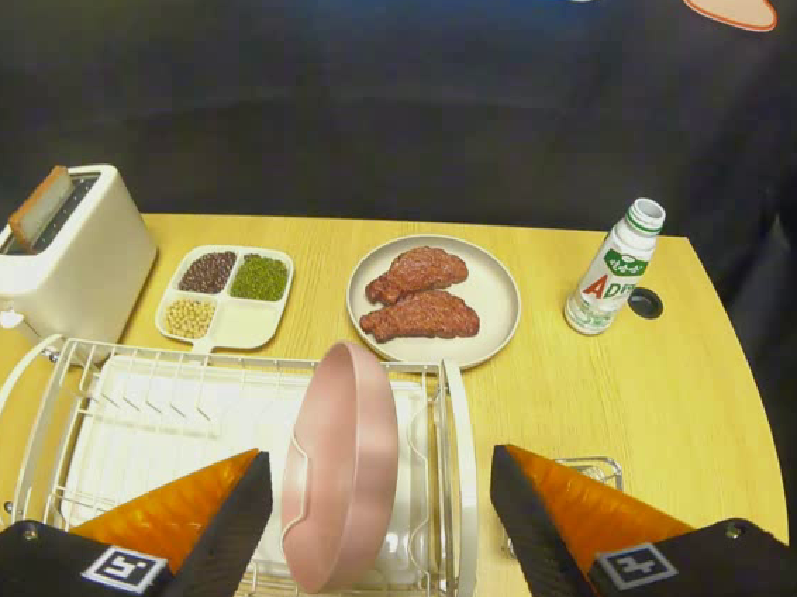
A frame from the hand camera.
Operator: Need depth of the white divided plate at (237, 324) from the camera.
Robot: About 50.2 centimeters
